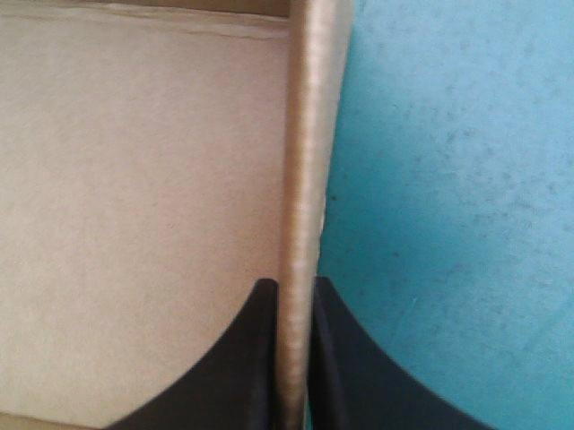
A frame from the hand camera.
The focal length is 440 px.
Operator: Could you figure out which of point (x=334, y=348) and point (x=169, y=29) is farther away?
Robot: point (x=169, y=29)
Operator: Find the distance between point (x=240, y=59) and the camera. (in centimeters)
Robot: I'd say 16.5 centimetres.
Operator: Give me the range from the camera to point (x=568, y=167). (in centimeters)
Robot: Around 15.2 centimetres.
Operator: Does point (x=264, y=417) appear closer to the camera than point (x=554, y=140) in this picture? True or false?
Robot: True
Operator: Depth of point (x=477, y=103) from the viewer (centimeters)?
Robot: It's 15.6 centimetres away.
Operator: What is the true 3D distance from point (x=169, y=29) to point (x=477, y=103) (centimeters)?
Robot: Estimated: 11.4 centimetres.
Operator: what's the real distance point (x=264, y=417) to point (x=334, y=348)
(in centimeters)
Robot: Close to 2.1 centimetres.
